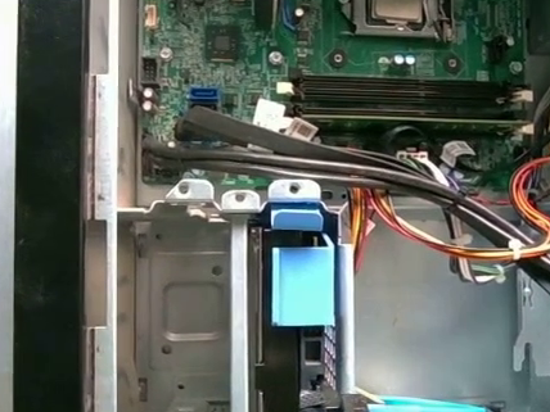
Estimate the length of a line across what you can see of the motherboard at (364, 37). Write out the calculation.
True size ~ 24.5 cm
Opposite edges: (141, 37), (524, 37)
Size in the image = 524 - 141 = 383 px
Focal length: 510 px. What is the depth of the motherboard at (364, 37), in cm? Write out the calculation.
Distance = focal length * true size / size in the image = 510 * 24.5 / 383 = 32.6 cm
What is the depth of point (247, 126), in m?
0.24
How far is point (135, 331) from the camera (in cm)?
30.7
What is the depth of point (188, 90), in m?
0.30
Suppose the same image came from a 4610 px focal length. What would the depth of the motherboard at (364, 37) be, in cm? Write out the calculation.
Distance = focal length * true size / size in the image = 4610 * 24.5 / 383 = 294.9 cm
